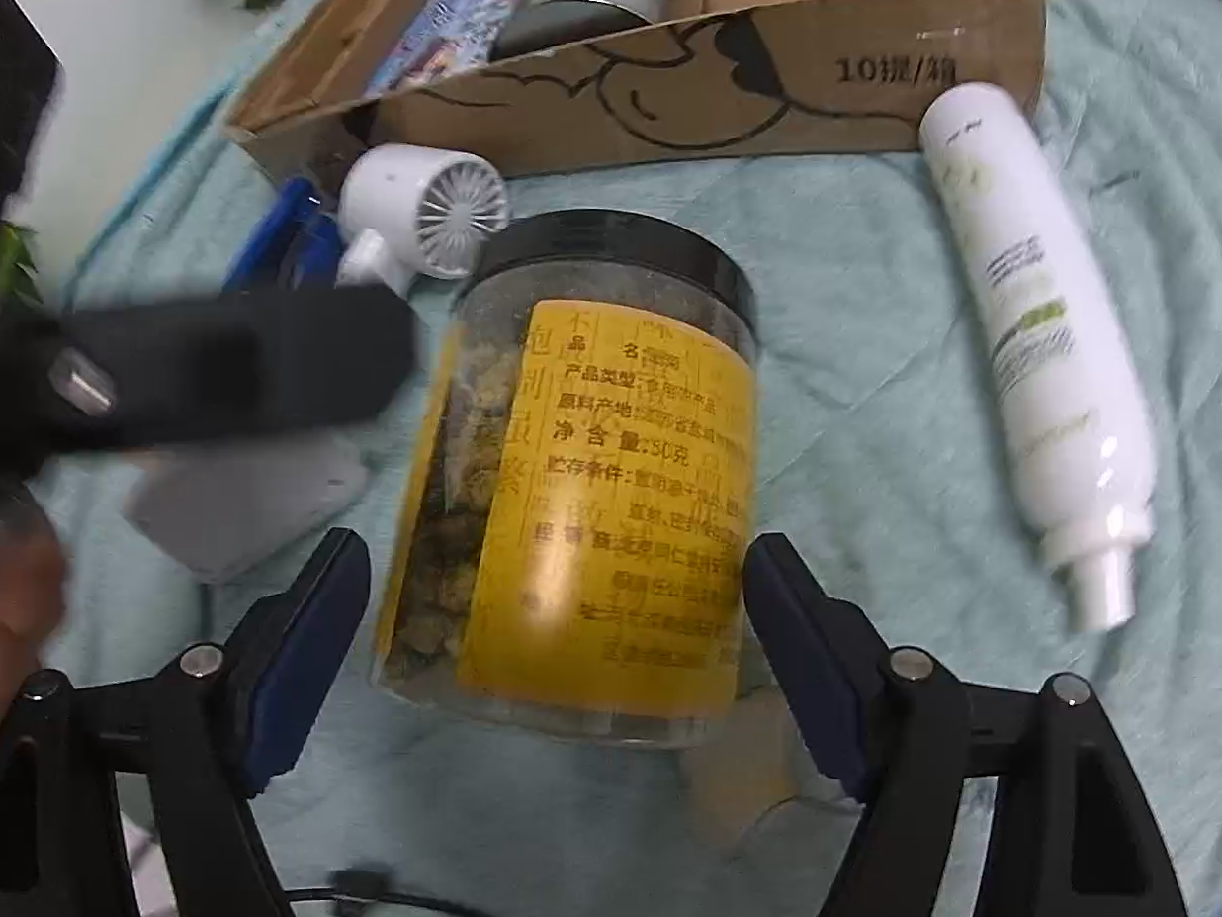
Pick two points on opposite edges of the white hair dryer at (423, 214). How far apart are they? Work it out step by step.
Physical span ~ 5.0 cm
Opposite edges: (416, 275), (431, 148)
Span in pixels = sqrt((431 - 416)**2 + (275 - 148)**2) = 128 px
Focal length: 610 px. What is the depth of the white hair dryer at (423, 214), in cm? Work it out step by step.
Depth = focal length * physical span / span in pixels = 610 * 5.0 / 128 = 23.8 cm
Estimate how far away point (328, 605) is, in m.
0.09
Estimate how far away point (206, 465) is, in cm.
19.4
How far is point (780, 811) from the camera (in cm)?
10.1
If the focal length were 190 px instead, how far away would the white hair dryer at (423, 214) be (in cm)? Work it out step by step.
Depth = focal length * physical span / span in pixels = 190 * 5.0 / 128 = 7.4 cm
